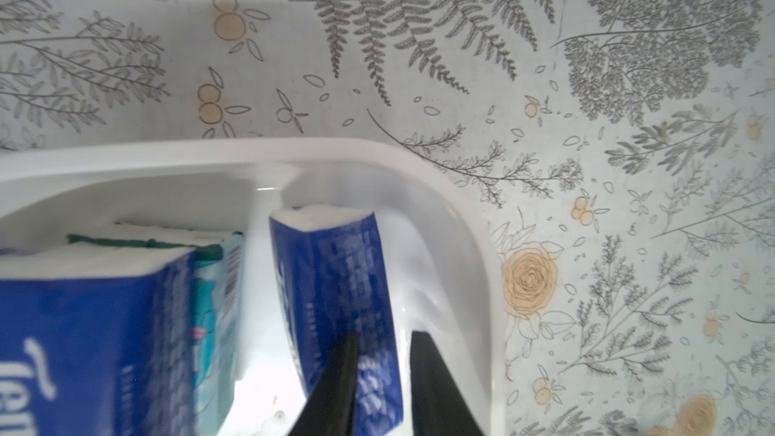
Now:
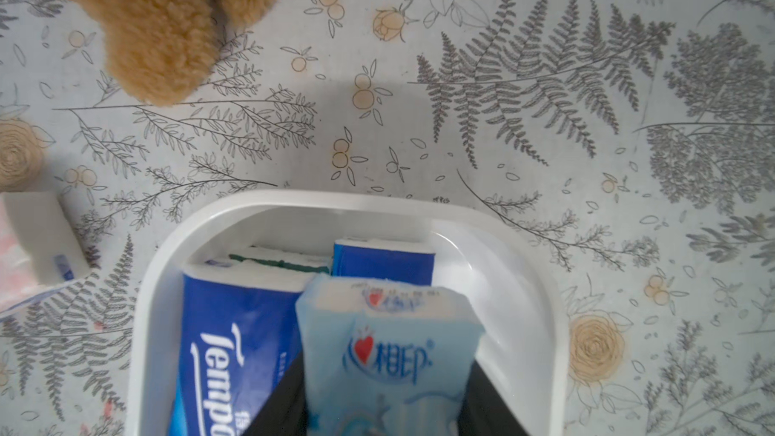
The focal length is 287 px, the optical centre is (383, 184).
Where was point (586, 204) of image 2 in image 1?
[512, 132]
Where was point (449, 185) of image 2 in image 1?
[359, 130]
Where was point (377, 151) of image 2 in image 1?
[261, 97]
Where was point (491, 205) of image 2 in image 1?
[412, 147]
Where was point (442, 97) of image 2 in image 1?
[336, 18]
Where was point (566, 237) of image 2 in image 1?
[495, 171]
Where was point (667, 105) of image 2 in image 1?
[581, 14]
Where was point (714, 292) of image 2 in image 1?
[630, 203]
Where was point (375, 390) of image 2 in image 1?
moved
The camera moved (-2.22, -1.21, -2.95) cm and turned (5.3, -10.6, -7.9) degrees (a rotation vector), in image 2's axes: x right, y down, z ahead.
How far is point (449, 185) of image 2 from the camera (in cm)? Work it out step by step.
Match in image 1: (359, 130)
Lens distortion: small
Corrected for the turn = (359, 130) rotated by (-5.3, 10.6, 7.9) degrees = (418, 158)
Parallax in x = 418 - 449 = -31 px
Pixels from centre = 418 - 383 = 35 px
Depth = (focal length * move right - pixels from centre * move ahead) / parallax = (287 * (-2.22) - 35 * (-2.95)) / (-31) = (-637.14 - (-103.25)) / (-31) = -533.89 / (-31) = 17.2 cm
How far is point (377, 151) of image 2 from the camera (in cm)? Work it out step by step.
Match in image 1: (261, 97)
Lens distortion: small
Corrected for the turn = (261, 97) rotated by (-5.3, 10.6, 7.9) degrees = (332, 118)
Parallax in x = 332 - 377 = -45 px
Pixels from centre = 332 - 383 = -51 px
Depth = (focal length * move right - pixels from centre * move ahead) / parallax = (287 * (-2.22) - (-51) * (-2.95)) / (-45) = (-637.14 - 150.45) / (-45) = -787.59 / (-45) = 17.5 cm
